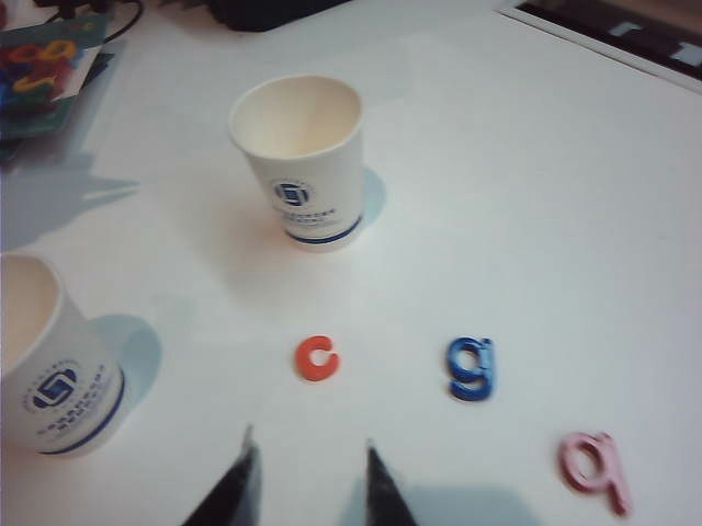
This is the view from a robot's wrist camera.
camera distance: the spot at 224,170 less than the spot at 462,391? Answer yes or no.
Answer: no
Tell me: the spot at 235,499 or the spot at 575,18, which is nearer the camera?
Answer: spot at 235,499
How long would a straight line from the spot at 482,132 to the spot at 575,18 be, in metres? Number only.
Answer: 0.183
